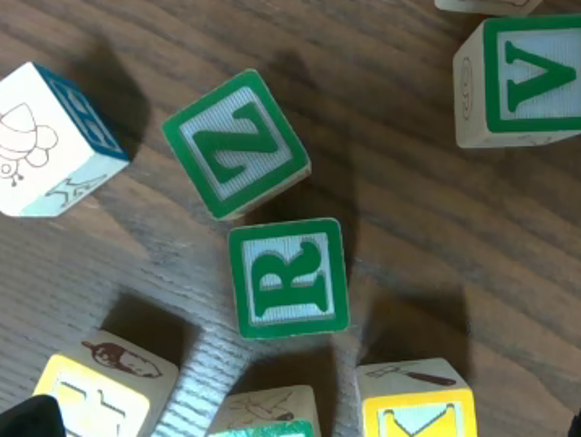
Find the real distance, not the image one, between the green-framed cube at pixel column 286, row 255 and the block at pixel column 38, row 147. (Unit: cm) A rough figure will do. 7 cm
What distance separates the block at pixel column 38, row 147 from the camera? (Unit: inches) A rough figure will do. 5 in
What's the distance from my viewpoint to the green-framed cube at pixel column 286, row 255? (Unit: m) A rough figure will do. 0.14 m
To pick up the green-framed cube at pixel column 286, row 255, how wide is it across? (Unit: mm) 29 mm
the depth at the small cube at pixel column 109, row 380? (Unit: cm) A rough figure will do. 14 cm
